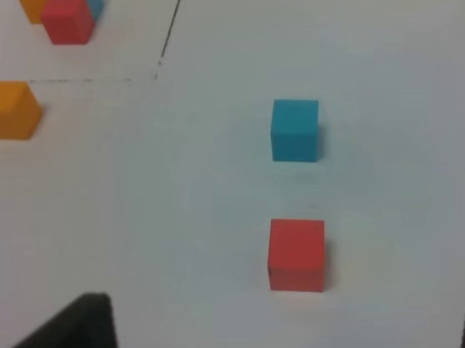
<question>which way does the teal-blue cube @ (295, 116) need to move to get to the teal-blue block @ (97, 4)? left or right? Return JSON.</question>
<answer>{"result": "left"}</answer>
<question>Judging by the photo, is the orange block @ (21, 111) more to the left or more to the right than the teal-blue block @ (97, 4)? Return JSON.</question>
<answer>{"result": "left"}</answer>
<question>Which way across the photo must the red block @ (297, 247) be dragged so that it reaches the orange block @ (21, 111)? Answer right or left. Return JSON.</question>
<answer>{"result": "left"}</answer>
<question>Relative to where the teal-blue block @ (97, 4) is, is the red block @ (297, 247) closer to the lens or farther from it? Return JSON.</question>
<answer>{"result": "closer"}</answer>
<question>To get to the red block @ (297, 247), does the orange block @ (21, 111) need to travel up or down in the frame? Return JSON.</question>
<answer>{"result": "down"}</answer>
